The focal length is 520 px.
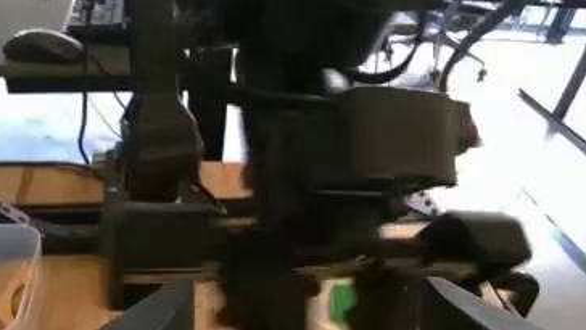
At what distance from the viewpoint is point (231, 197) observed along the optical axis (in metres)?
0.717

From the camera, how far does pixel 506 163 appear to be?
2786 millimetres

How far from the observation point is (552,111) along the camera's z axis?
3.282m

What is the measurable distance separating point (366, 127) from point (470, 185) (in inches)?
98.17

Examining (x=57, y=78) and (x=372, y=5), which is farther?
(x=57, y=78)

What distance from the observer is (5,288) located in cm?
47.7

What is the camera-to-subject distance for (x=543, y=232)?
229.9 centimetres

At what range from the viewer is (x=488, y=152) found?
2.855 m

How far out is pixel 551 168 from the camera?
280.0cm

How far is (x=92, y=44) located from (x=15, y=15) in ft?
0.666

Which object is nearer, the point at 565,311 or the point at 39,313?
the point at 39,313

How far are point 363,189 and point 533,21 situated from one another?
4429mm

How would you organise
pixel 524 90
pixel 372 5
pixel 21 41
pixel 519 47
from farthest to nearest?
pixel 519 47 → pixel 524 90 → pixel 21 41 → pixel 372 5

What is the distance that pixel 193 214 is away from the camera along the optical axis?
19.1 cm

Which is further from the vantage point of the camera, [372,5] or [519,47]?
[519,47]

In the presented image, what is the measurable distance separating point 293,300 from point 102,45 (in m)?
0.803

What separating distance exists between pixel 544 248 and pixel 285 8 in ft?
7.508

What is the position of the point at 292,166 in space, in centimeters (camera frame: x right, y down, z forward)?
(-0.1, 0.1, 21.8)

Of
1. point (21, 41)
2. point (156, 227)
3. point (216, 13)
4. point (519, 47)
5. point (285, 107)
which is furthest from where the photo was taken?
point (519, 47)

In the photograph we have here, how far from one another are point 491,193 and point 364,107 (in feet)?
8.214

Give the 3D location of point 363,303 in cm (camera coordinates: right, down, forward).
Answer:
(3.2, 6.3, 23.6)

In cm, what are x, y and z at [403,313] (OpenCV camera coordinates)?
(4.5, 6.1, 21.2)

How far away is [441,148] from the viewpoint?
189mm
